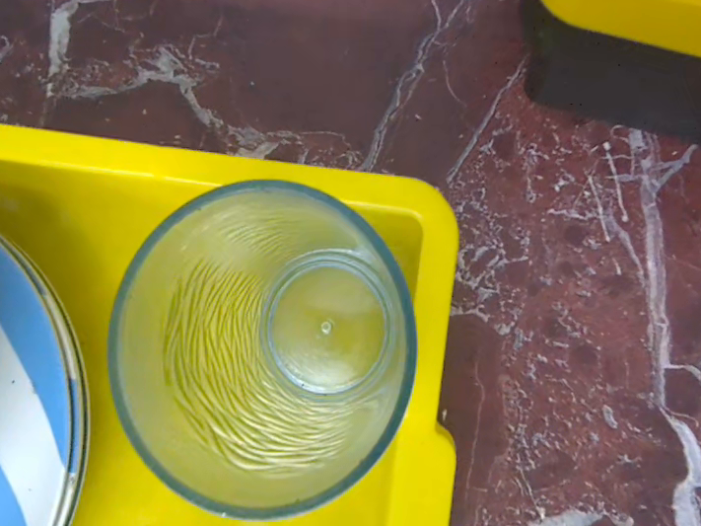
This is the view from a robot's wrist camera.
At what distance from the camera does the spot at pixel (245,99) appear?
Around 33.5 cm
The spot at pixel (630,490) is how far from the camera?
Around 30.7 cm
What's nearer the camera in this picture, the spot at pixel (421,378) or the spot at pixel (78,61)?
The spot at pixel (421,378)
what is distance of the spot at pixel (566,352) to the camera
Around 31.3 cm
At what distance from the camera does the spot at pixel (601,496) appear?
Around 30.8 cm
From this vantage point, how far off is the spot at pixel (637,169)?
Around 31.5 cm
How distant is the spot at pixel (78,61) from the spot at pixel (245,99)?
Around 9.1 cm
